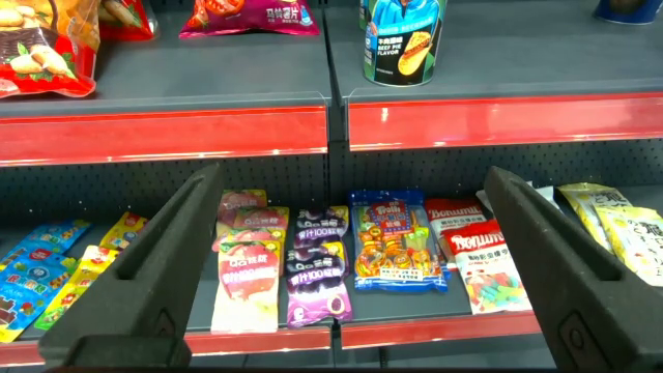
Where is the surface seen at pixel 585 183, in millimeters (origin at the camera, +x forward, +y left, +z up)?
(796, -595, 23)

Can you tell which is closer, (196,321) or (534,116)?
(534,116)

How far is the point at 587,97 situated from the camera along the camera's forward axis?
0.954ft

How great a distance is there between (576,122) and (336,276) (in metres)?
0.42

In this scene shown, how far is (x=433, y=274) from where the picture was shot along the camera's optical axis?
1.946ft

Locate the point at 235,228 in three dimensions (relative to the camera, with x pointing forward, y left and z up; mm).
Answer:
(667, 192, -69)

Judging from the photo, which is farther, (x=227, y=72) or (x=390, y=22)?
(x=227, y=72)

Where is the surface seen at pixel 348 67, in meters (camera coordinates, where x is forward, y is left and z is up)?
(0.337, -0.015, 0.125)

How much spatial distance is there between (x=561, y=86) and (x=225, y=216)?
1.973 ft

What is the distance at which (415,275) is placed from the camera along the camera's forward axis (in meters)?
0.59

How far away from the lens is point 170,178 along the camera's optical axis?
0.69m

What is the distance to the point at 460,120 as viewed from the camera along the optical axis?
0.950 ft

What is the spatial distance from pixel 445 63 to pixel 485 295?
16.66 inches

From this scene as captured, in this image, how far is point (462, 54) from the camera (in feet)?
1.18

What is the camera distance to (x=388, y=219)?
671 mm

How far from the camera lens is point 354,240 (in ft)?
2.10

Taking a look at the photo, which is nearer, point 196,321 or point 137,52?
point 137,52

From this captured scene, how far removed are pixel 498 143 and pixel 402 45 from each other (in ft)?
0.40

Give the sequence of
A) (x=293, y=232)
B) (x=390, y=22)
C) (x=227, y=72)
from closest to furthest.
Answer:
(x=390, y=22), (x=227, y=72), (x=293, y=232)

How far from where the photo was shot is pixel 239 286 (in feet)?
1.89

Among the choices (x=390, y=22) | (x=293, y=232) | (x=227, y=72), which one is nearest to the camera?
(x=390, y=22)

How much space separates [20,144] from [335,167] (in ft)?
1.61

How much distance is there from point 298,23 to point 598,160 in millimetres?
749
